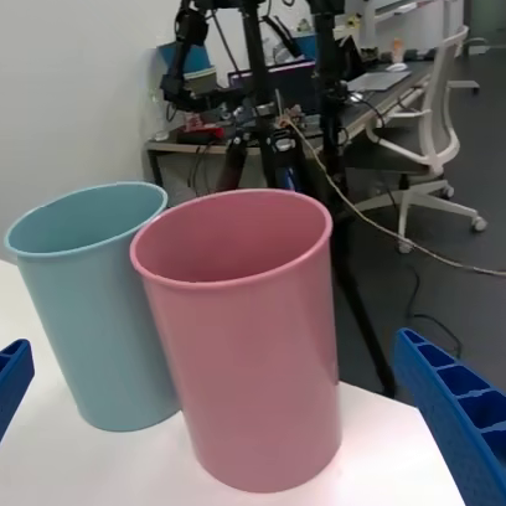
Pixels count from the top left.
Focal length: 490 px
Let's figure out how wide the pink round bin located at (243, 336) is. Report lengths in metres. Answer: 0.141 m.
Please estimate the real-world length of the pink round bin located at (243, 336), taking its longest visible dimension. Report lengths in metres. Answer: 0.266 m.
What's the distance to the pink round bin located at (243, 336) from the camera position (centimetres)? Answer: 34.5 cm.
